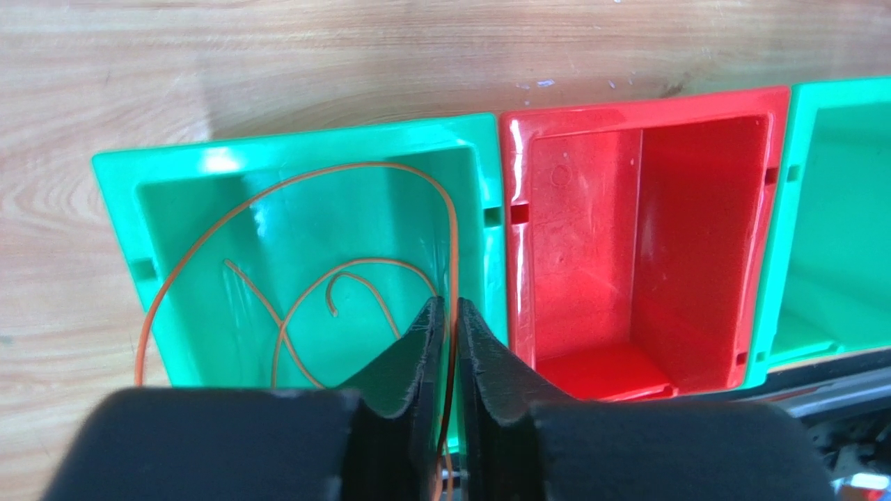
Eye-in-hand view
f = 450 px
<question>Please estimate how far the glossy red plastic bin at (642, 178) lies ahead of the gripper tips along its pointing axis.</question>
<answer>That'd be 11.7 cm.</answer>
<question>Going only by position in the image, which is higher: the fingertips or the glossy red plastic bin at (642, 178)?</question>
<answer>The glossy red plastic bin at (642, 178) is higher in the image.</answer>
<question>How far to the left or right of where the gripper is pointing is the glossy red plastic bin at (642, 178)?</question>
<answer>Something like 10.8 cm to the right.</answer>
